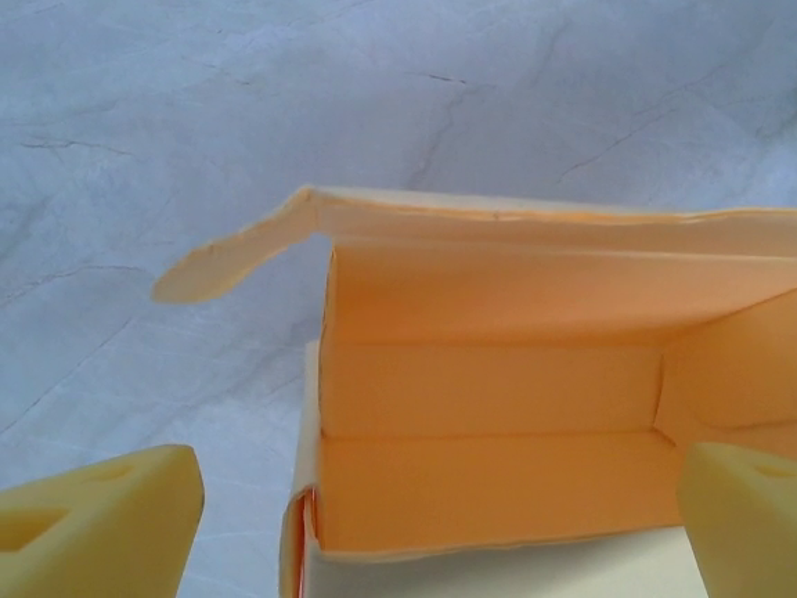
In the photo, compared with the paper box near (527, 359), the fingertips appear lower.
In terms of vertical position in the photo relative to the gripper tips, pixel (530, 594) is further down.
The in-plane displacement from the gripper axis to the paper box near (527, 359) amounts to 0.04 meters right and 0.06 meters down.
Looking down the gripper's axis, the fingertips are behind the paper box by 0.11 meters.
